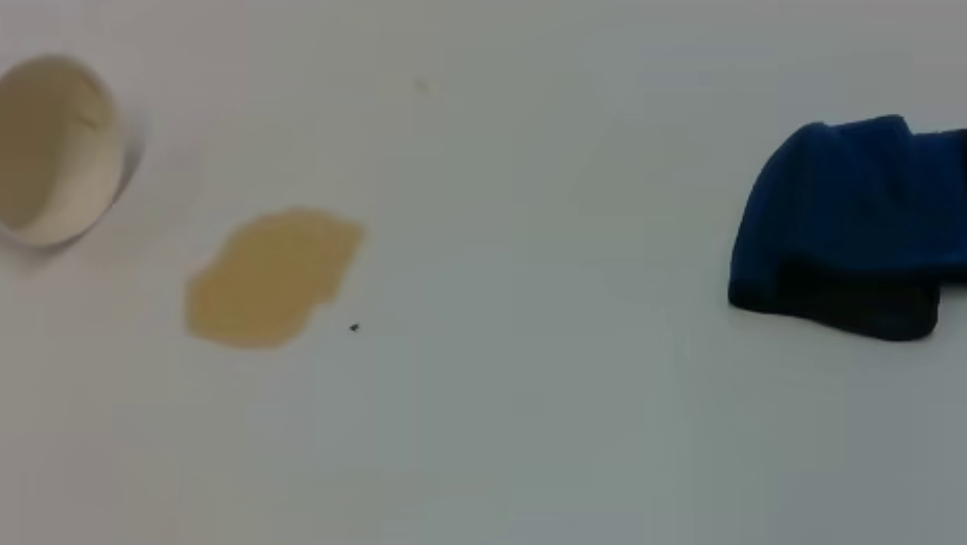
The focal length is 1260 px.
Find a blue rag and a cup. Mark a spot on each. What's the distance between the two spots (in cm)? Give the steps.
Blue rag: pixel (866, 229), depth ≈ 60.9 cm
Cup: pixel (53, 150), depth ≈ 64.6 cm
Offset across the image ≈ 40.8 cm
Depth offset = 64.6 − 60.9 = 3.7 cm
Distance = √(offset across the image² + depth offset²) = √(40.8² + 3.7²) = 41.0 cm
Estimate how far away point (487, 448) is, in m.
0.57
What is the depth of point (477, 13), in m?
0.72
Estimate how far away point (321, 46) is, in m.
0.71
